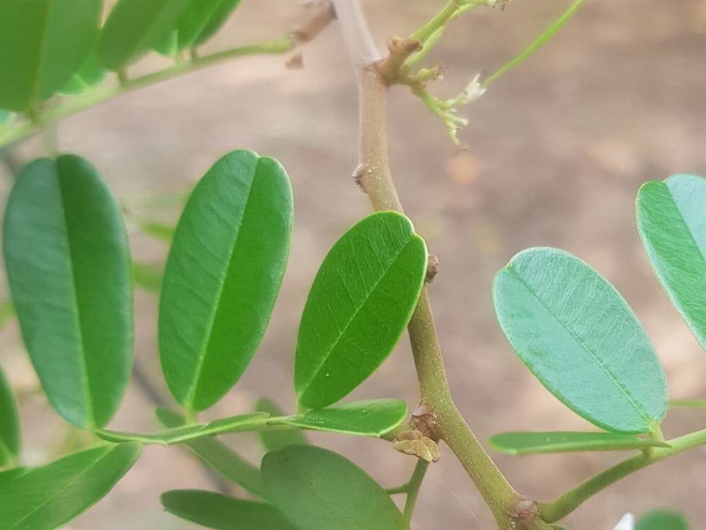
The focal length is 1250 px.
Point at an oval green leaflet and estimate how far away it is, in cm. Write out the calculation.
Position in the image: (71, 287)
Opposite edges: (53, 160), (93, 427)
Apparent span = √((93 − 53)² + (427 − 160)²) = 270 px
True span ≈ 3.9 cm
Distance = focal length × true span / apparent span = 1250 × 3.9 / 270 = 18.1 cm
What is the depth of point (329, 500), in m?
0.15
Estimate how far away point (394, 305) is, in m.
0.15
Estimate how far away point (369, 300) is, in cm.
14.9
